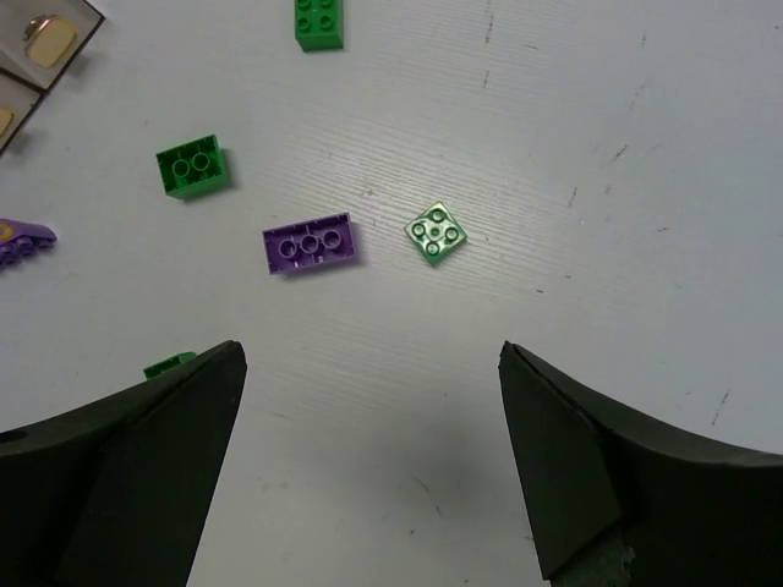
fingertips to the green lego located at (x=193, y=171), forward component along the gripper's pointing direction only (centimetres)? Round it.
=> 21 centimetres forward.
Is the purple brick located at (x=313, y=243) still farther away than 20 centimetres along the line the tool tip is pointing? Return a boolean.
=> false
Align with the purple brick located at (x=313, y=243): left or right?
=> Left, that's it.
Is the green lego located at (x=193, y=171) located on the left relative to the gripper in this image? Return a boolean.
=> true
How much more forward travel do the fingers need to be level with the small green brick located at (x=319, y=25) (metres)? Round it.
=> Roughly 0.28 metres ahead of the tips.
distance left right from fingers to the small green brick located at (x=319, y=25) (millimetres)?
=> It comes to 46 millimetres left.
